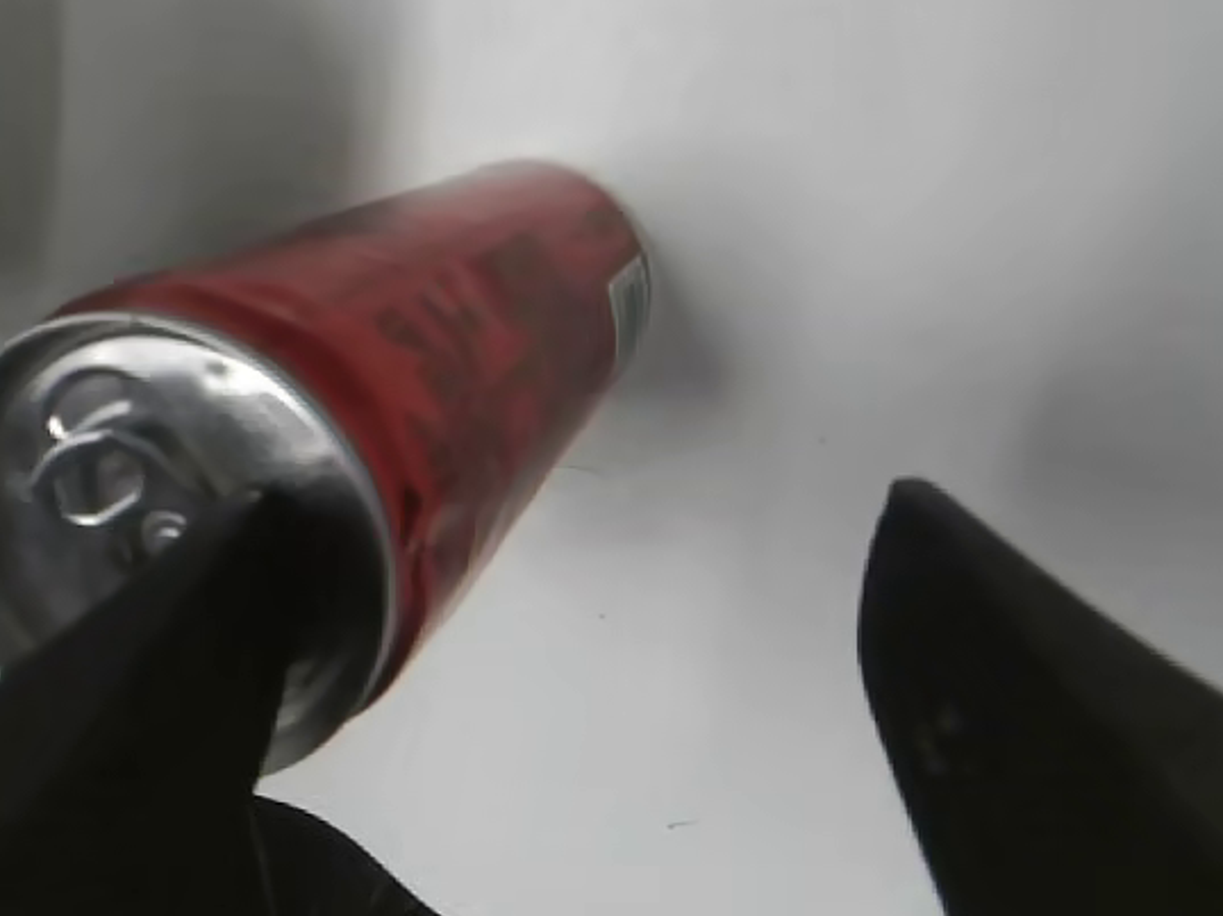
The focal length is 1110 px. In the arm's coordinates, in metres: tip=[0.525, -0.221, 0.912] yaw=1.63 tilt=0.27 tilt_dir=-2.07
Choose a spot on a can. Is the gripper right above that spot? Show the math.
Can: at (396, 360)
Spot straight below the gripper: (706, 308)
Gap right in the picture ≈ -0.023 m
Gap up in the picture ≈ 0.022 m (measured parallel to the ground, though from here the point appears below the landing spot)
Picture right, in the arm's axes = (cos(yaw), sin(yaw)) = (cos(1.63), sin(1.63)) = (-0.059, 0.998)
Picture up, in the arm's axes = (-sin(yaw), cos(yaw)) = (-0.998, -0.059)
Move = gap right × picture right + gap up × picture up = -0.023 × (-0.059, 0.998) + 0.022 × (-0.998, -0.059) = (-0.021, -0.024) m
New position = tip + move = (0.525, -0.221) + (-0.021, -0.024) = (0.504, -0.245) m
Distance to move = √((-0.021)² + (-0.024)²) = 0.032 m
Lined up (within 0.02 m)? 0.032 ≥ 0.02, so no
